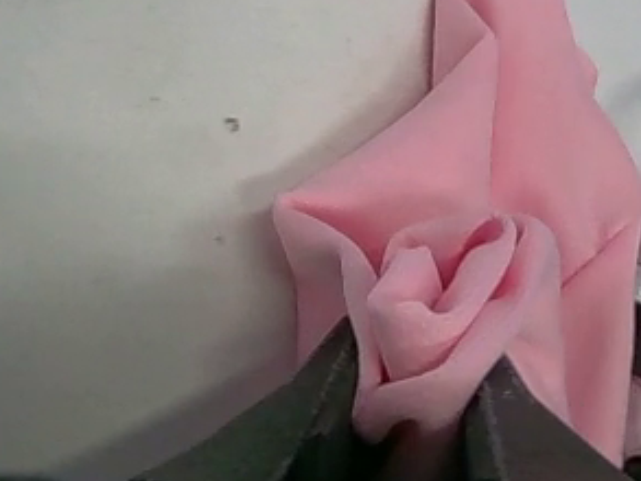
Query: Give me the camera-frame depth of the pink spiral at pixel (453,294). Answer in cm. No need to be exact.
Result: 14
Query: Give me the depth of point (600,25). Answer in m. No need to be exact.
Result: 0.27
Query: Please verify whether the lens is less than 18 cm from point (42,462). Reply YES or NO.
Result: YES
